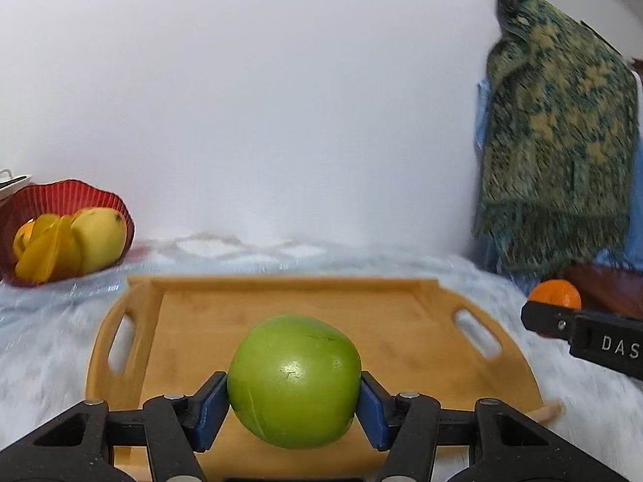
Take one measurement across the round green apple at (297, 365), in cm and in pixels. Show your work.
True size: about 5.2 cm
Edge pixels: (278, 446), (309, 317)
Size in the image = sqrt((309 - 278)^2 + (446 - 317)^2) = 133 px
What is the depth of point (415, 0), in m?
0.54
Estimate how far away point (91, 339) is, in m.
0.32
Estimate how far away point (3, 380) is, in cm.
25.2
